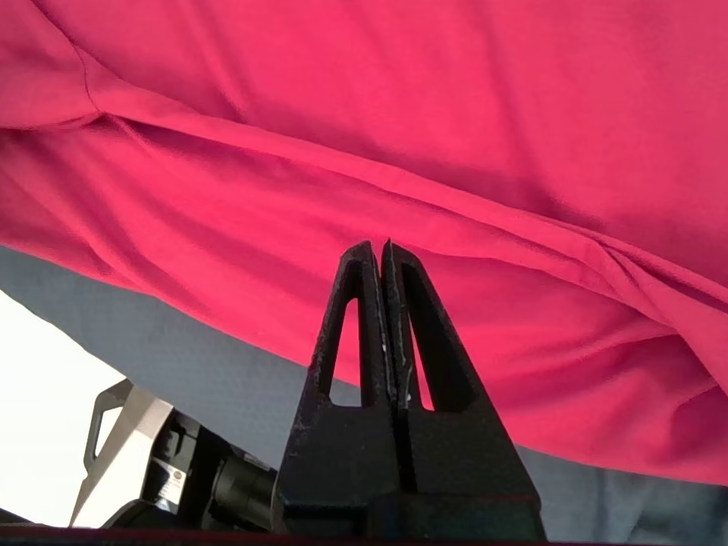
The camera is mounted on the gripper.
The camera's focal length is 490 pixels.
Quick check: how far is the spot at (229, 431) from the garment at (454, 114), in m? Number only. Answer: 0.243
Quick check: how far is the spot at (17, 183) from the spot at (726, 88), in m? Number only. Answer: 0.376
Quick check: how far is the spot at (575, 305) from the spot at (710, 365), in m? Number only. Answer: 0.051
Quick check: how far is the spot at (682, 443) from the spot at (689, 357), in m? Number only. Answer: 0.034
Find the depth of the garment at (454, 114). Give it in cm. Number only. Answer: 22.8
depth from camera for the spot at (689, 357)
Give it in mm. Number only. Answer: 204
